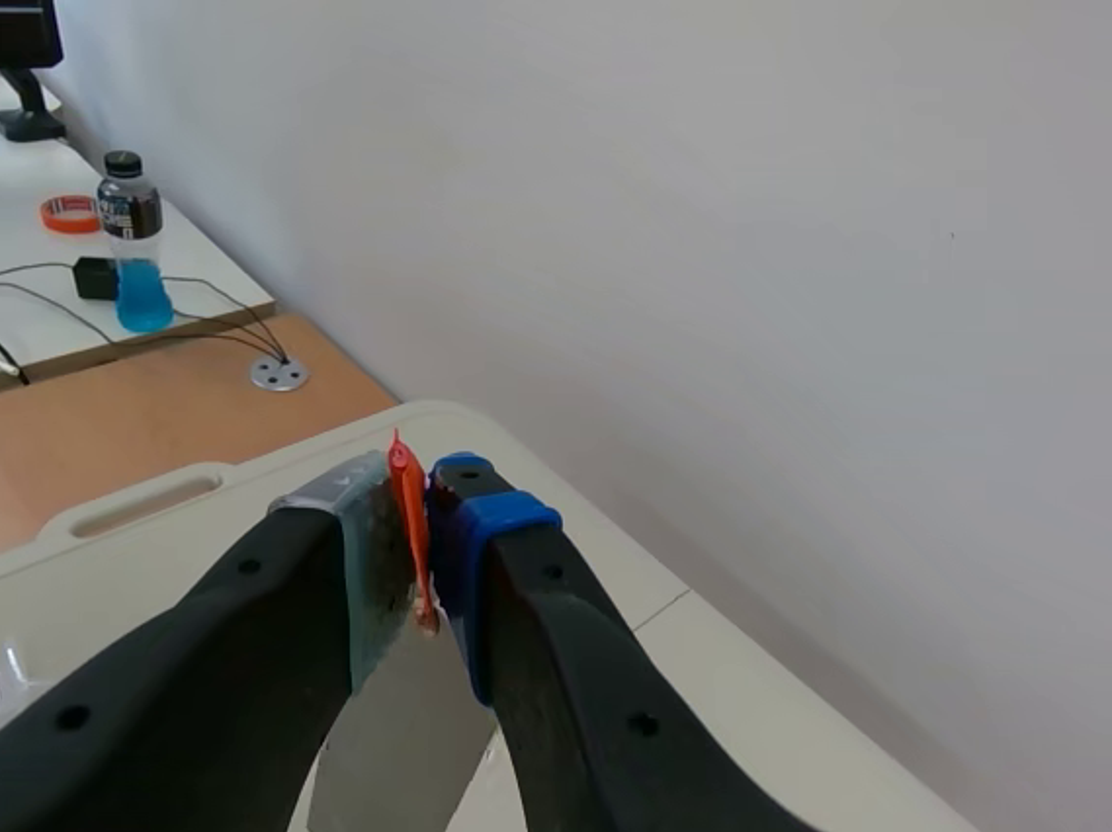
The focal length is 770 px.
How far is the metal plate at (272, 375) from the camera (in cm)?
95.9
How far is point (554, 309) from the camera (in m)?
0.728
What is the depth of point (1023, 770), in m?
0.543
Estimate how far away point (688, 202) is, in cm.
58.2
